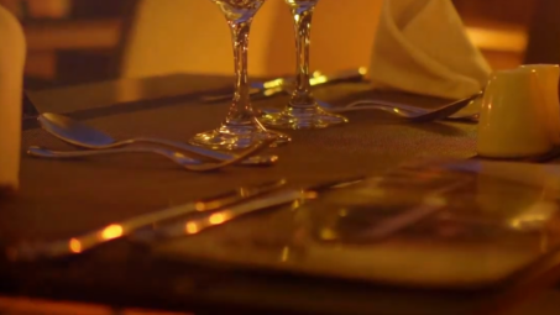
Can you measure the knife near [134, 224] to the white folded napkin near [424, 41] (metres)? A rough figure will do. 0.6 m.
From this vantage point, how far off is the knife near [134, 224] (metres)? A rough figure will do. 1.0 m.
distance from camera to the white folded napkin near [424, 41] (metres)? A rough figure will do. 1.7 m.
